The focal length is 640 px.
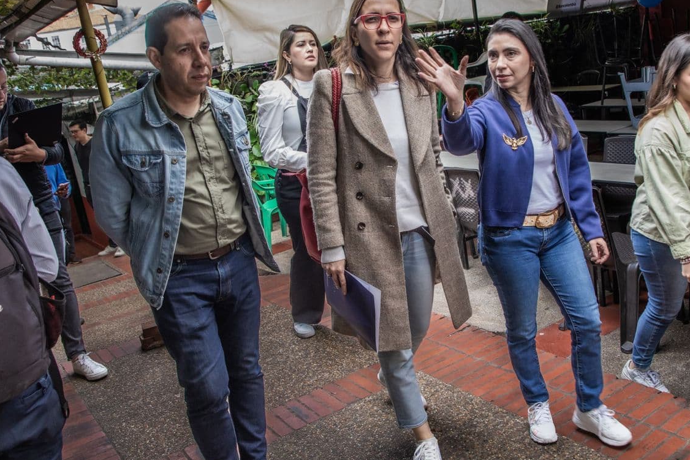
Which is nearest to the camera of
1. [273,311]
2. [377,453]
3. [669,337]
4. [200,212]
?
[200,212]

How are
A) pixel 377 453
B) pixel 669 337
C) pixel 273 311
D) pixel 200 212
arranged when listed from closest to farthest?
pixel 200 212
pixel 377 453
pixel 669 337
pixel 273 311

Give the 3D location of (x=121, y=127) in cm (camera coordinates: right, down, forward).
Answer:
(-84, -38, 242)

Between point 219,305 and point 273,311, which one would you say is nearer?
point 219,305

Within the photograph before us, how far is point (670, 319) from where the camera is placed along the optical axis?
3.16 m

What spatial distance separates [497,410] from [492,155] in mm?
1333

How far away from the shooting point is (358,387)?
370cm

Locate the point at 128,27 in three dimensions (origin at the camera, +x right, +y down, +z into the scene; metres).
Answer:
(-4.74, -4.47, 14.11)

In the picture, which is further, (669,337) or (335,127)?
(669,337)

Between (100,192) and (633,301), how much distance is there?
120 inches

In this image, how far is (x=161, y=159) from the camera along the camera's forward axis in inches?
94.9

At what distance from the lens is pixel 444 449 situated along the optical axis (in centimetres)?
293

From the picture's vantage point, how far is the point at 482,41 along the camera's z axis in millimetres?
10568

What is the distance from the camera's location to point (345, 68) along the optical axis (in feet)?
8.48

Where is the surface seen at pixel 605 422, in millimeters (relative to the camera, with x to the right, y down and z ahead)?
(1148, 849, 2769)

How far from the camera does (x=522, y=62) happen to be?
270 centimetres

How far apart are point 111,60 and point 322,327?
8532 millimetres

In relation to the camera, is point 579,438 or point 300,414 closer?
point 579,438

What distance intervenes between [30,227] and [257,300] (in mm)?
907

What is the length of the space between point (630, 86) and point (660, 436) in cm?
584

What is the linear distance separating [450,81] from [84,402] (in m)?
3.08

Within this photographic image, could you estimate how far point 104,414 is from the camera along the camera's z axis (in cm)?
389

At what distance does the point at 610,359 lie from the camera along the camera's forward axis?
12.5ft
